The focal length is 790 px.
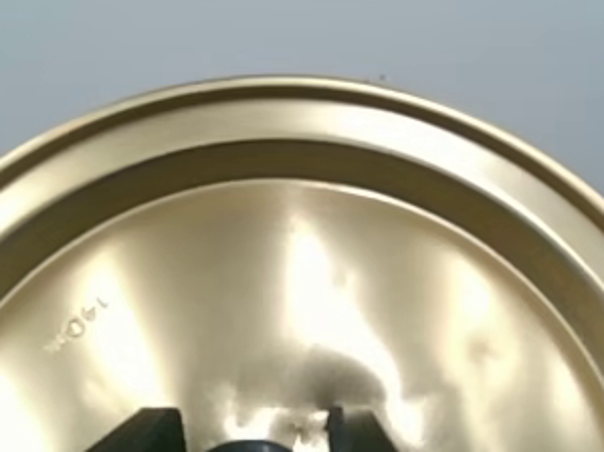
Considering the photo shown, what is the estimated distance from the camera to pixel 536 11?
42.6 centimetres

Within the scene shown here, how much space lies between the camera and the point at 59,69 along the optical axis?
0.397 meters

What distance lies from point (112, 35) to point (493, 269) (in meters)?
0.293

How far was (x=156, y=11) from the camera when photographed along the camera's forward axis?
15.70 inches

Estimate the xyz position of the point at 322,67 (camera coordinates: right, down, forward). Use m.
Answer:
(0.011, -0.083, 0.412)

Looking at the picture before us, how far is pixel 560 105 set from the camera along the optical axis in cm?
43.7

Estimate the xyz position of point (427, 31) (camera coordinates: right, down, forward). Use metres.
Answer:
(0.067, -0.104, 0.419)

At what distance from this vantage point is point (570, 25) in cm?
43.0

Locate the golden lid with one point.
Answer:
(285,269)

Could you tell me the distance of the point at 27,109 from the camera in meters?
0.399

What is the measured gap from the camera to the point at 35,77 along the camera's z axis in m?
0.396

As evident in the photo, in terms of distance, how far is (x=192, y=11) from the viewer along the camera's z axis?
1.316 feet
